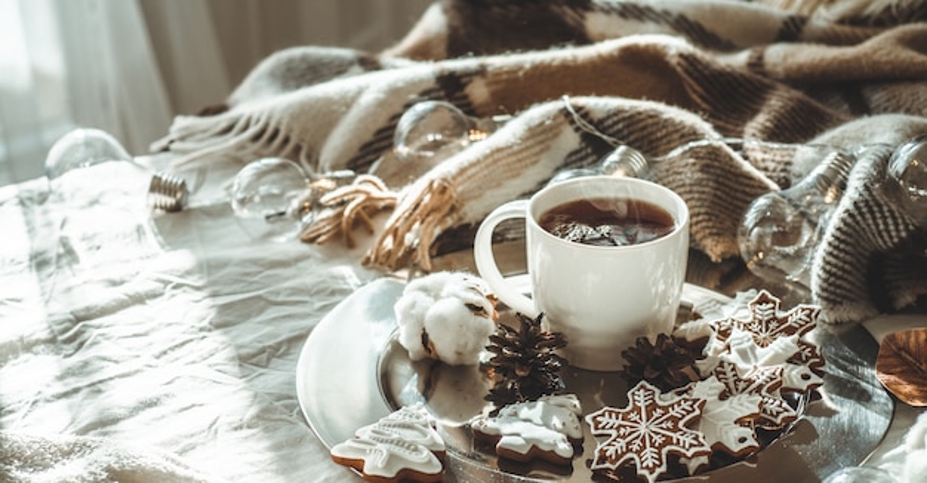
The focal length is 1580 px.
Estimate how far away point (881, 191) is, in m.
0.912
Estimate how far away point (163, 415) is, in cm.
84.3
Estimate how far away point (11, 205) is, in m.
1.105
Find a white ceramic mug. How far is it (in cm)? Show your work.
Position in the image: (594, 273)
Opposite edges: (474, 242), (681, 294)
Size in the image = sqrt((681 - 474)^2 + (294 - 242)^2) = 213 px
Actual size ≈ 11.3 cm
Distance from the camera = focal length * actual size / size in the image = 1580 * 11.3 / 213 = 83.8 cm
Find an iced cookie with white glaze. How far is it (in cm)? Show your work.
Position in the image: (533, 430)
Opposite edges: (473, 433), (581, 427)
Size in the image = sqrt((581 - 473)^2 + (433 - 427)^2) = 108 px
Actual size ≈ 5.3 cm
Distance from the camera = focal length * actual size / size in the image = 1580 * 5.3 / 108 = 77.5 cm
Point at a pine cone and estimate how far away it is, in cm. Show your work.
Position in the image: (524, 362)
Opposite edges: (507, 405), (542, 314)
Size in the image = sqrt((542 - 507)^2 + (405 - 314)^2) = 97 px
Actual size ≈ 5.0 cm
Distance from the camera = focal length * actual size / size in the image = 1580 * 5.0 / 97 = 81.4 cm
